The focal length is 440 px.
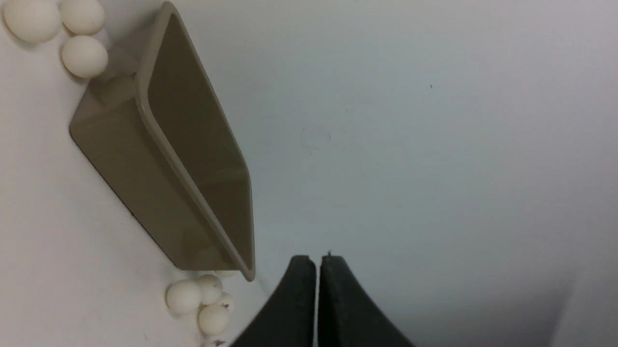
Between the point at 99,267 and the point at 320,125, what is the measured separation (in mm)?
374

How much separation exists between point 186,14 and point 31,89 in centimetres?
25.1

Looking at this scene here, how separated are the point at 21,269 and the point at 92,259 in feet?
0.276

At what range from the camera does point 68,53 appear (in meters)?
0.387

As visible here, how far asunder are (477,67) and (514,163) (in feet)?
0.607

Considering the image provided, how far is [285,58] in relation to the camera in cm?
58.0

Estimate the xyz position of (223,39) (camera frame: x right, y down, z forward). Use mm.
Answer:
(-110, -178, 559)

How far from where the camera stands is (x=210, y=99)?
22.78 inches

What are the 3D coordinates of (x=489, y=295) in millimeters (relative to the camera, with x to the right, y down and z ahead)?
(363, 235, 883)

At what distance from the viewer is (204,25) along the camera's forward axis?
1.792ft

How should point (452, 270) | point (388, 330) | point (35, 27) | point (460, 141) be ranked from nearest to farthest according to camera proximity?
point (388, 330), point (35, 27), point (460, 141), point (452, 270)

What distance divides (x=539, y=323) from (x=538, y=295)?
103 millimetres

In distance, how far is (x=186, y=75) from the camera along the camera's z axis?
1.821 ft

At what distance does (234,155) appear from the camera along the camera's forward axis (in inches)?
25.15

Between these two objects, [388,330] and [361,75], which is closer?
[388,330]

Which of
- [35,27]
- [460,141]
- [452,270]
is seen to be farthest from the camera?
[452,270]

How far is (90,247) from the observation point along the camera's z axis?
365 mm

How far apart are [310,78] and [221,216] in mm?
224

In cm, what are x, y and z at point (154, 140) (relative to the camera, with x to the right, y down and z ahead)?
(-13.1, -3.3, 36.8)

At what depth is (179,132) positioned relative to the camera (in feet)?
1.986

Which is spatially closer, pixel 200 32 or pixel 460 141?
pixel 200 32

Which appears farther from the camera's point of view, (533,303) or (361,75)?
(533,303)

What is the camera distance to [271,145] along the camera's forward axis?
66.6 cm
